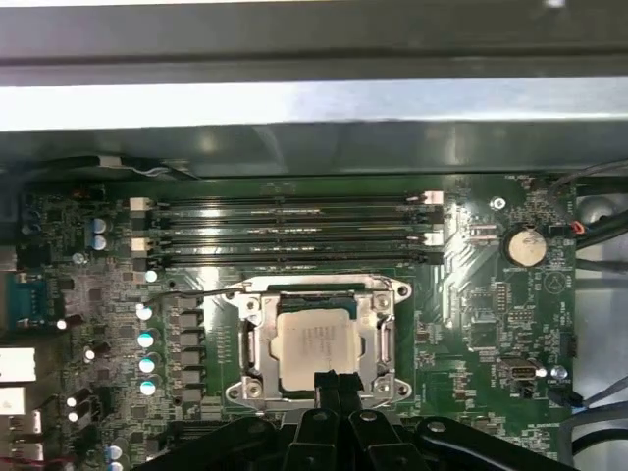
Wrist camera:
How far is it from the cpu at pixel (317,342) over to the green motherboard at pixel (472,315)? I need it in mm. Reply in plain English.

The distance separating the cpu at pixel (317,342) and the green motherboard at pixel (472,315) is roughly 88 mm.

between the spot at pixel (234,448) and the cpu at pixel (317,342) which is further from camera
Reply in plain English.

Of the pair the spot at pixel (234,448) and the cpu at pixel (317,342), the one farther out is the cpu at pixel (317,342).

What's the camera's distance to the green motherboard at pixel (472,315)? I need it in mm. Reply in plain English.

Along the camera's viewing axis, the green motherboard at pixel (472,315) is 217 mm out.

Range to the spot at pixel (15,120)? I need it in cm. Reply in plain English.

The depth of the spot at pixel (15,120) is 6.2 cm.

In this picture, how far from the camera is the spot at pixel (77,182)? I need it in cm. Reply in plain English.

Along the camera's viewing axis, the spot at pixel (77,182) is 21.0 cm out.

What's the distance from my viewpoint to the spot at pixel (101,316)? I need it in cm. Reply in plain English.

In camera coordinates, the spot at pixel (101,316) has a depth of 21.7 cm.

